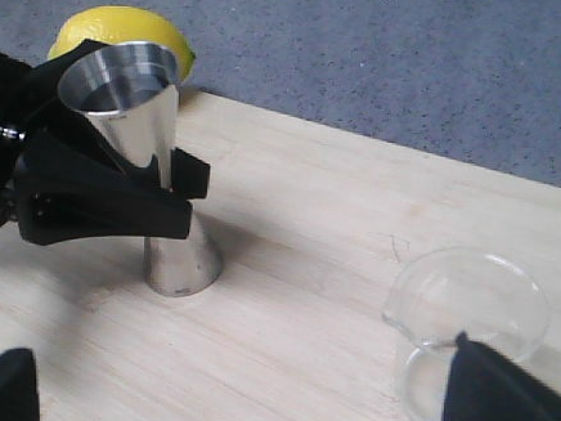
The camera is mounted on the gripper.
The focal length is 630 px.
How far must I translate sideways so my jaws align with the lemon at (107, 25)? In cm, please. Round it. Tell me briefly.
Roughly 8 cm to the left for the lemon at (107, 25).

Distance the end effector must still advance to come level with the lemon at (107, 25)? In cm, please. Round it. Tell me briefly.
31 cm along the approach axis.

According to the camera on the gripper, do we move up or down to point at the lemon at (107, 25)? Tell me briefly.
Up, toward the lemon at (107, 25).

